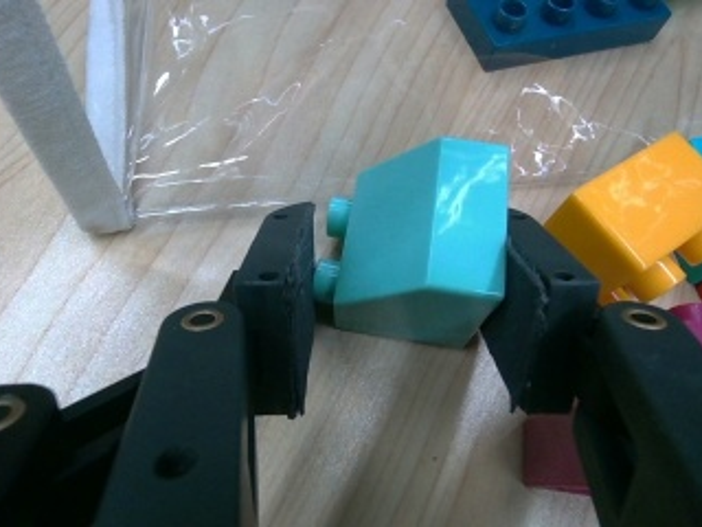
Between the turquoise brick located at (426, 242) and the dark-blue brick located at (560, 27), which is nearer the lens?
the turquoise brick
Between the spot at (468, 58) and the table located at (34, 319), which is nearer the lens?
the table located at (34, 319)
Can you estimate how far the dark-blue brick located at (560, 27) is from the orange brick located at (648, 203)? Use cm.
8.0cm
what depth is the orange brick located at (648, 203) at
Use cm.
8.9cm
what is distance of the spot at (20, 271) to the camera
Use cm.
10.8cm
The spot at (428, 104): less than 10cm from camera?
no
